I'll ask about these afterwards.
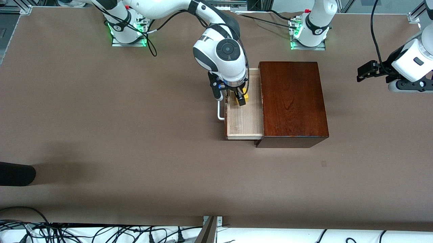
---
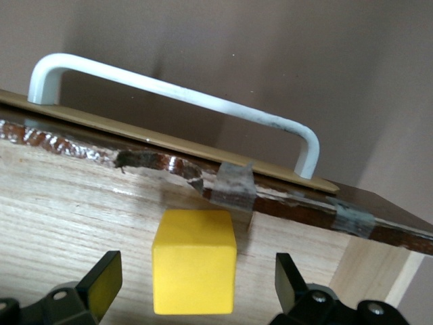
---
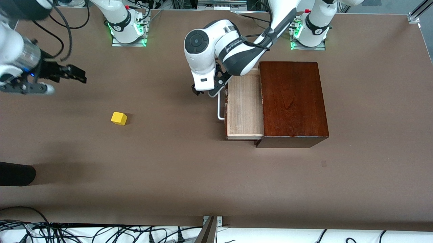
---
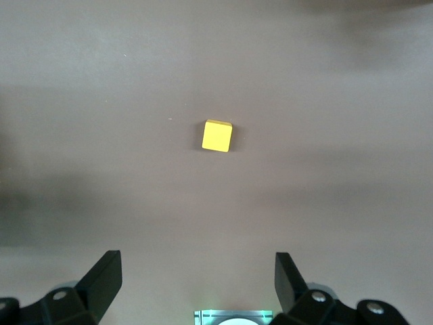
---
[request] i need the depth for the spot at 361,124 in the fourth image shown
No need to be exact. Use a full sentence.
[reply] The spot at 361,124 in the fourth image shown has a depth from the camera of 52 cm.
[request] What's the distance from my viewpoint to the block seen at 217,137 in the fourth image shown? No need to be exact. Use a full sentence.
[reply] Judging by eye, the block seen at 217,137 in the fourth image shown is 48 cm from the camera.
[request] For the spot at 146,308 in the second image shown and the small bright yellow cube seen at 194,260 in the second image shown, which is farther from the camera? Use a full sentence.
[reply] Of the spot at 146,308 in the second image shown and the small bright yellow cube seen at 194,260 in the second image shown, the one farther from the camera is the spot at 146,308 in the second image shown.
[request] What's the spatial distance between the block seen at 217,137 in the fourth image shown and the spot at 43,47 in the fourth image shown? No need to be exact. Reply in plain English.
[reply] Straight-line distance, the block seen at 217,137 in the fourth image shown to the spot at 43,47 in the fourth image shown: 37 cm.
